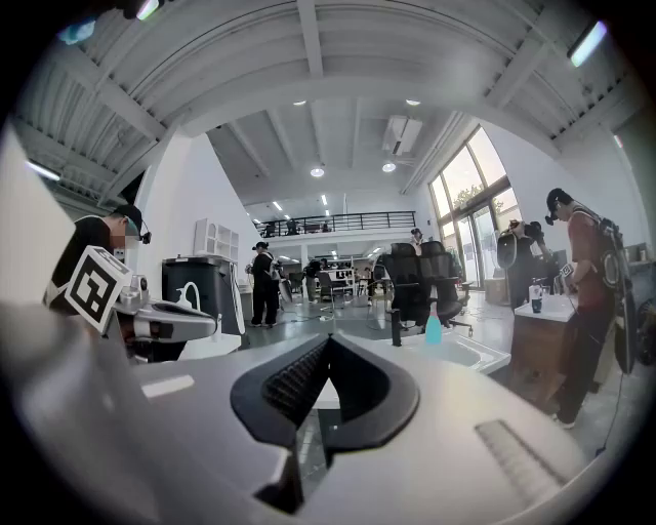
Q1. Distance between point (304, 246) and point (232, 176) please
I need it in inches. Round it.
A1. 180 inches.

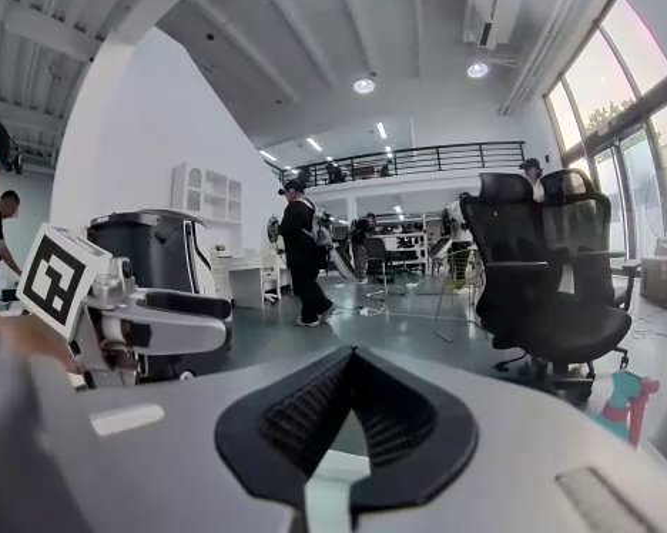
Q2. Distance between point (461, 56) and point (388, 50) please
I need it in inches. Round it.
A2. 71 inches.

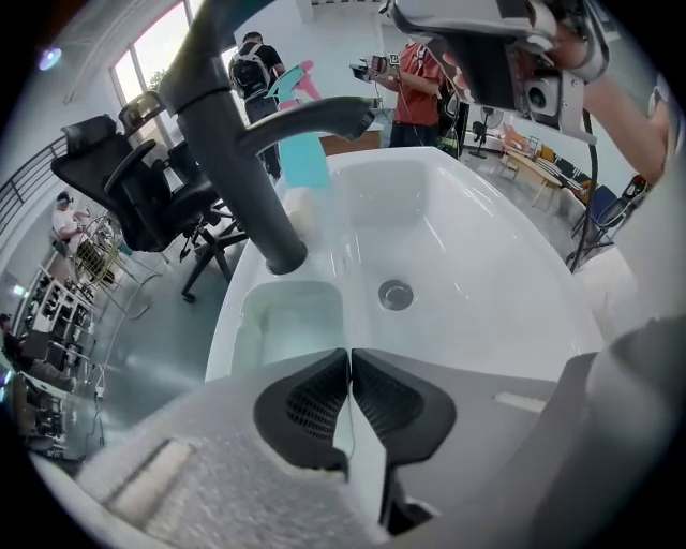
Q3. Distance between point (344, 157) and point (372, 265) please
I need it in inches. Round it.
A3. 11 inches.

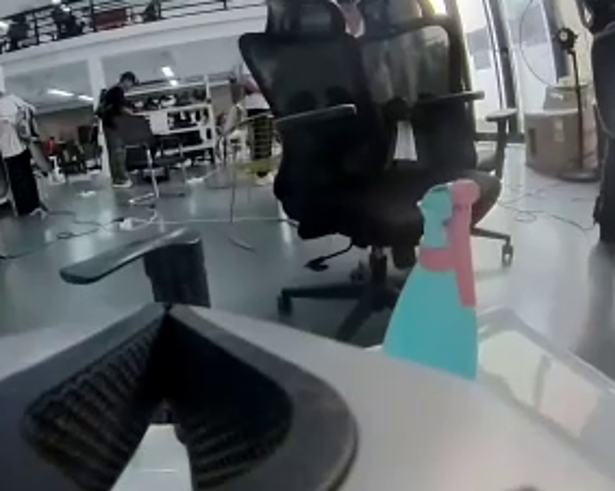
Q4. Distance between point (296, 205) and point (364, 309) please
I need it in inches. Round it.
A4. 15 inches.

